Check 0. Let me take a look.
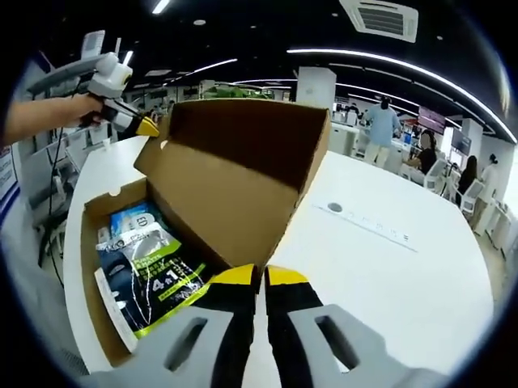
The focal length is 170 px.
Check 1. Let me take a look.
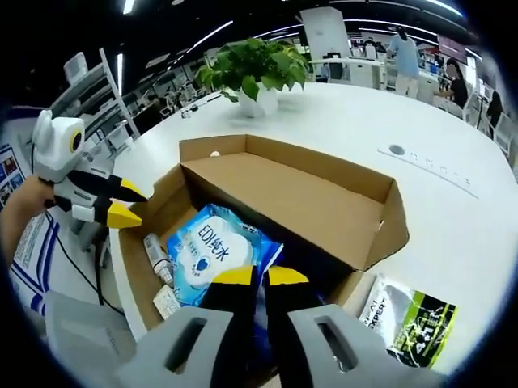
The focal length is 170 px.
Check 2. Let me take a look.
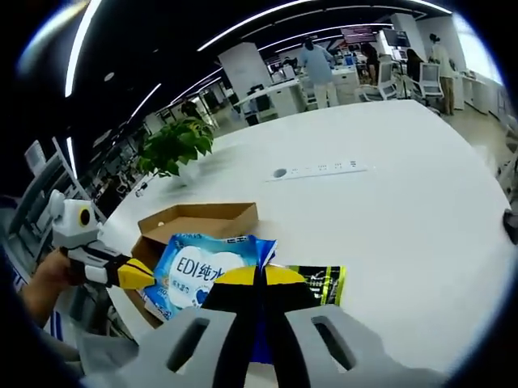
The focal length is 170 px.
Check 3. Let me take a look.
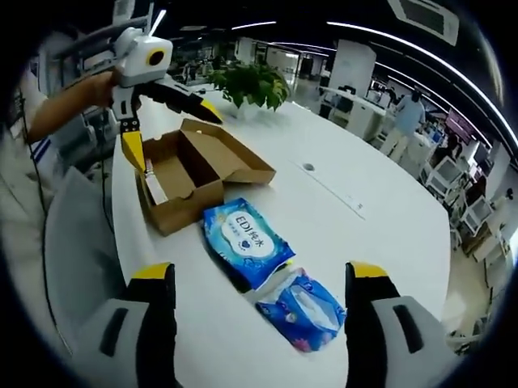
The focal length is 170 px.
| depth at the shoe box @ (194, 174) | 44.9 cm |
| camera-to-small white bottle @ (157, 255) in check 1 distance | 21.3 cm |
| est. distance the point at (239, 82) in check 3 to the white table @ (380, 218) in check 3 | 74.1 cm |
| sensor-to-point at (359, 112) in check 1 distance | 43.2 cm |
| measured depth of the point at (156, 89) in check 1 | 442.5 cm |
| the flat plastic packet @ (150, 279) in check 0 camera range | 14.0 cm |
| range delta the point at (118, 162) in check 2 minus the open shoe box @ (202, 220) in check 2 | 412.9 cm |
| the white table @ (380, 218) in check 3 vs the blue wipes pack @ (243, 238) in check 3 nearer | the blue wipes pack |
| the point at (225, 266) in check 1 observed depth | 14.0 cm |
